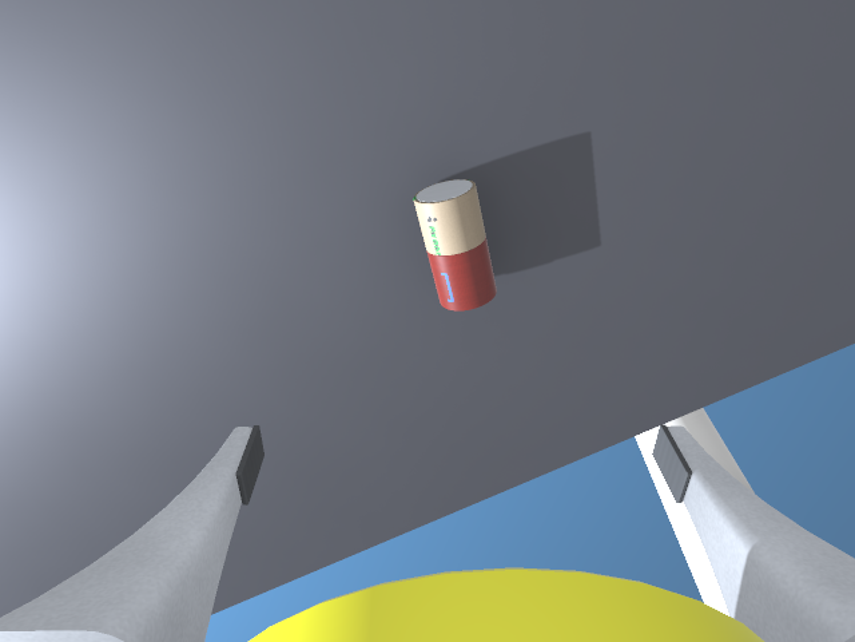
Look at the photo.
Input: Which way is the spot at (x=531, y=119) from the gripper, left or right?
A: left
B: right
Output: B
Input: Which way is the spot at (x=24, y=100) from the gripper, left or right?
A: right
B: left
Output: B
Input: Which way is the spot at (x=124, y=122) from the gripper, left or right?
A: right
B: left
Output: B
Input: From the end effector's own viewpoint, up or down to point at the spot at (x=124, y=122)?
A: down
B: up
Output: B
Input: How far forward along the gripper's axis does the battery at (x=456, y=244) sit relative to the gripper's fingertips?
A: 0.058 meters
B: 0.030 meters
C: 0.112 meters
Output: C
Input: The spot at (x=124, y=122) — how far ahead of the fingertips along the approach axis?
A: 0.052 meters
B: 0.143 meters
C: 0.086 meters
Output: B
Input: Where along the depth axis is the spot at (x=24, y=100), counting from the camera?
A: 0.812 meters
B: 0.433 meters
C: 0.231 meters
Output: C
